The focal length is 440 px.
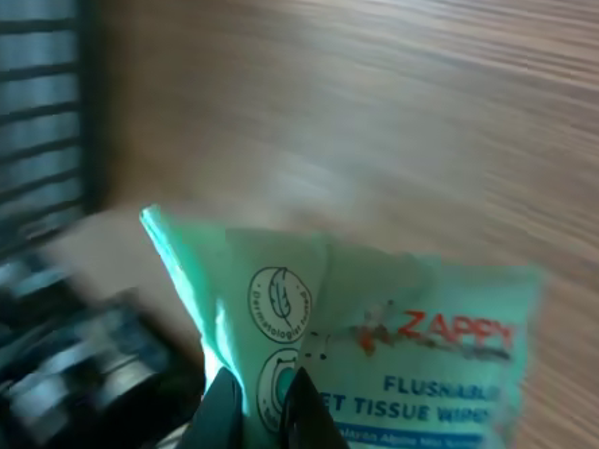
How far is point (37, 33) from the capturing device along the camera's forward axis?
0.33 m

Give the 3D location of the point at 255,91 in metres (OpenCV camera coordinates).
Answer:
(-0.031, -0.092, 0.301)

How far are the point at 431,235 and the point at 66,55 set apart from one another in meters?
0.33

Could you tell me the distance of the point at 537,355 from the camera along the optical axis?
0.23 meters

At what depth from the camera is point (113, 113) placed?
0.43 meters

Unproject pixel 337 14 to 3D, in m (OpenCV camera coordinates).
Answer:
(0.021, -0.117, 0.246)

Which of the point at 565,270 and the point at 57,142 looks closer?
the point at 565,270

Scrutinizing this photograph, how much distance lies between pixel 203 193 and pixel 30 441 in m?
0.22

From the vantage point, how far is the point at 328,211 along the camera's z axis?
0.29 metres

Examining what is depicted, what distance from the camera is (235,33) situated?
29.6 centimetres

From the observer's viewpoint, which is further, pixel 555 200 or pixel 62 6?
pixel 62 6

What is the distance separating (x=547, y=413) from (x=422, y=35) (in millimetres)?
207

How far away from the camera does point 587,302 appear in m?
0.21

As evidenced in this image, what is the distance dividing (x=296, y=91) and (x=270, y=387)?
231mm

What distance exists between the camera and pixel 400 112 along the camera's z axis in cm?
24.1

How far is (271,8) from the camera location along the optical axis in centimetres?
27.2

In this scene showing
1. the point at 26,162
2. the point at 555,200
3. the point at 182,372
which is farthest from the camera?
the point at 182,372
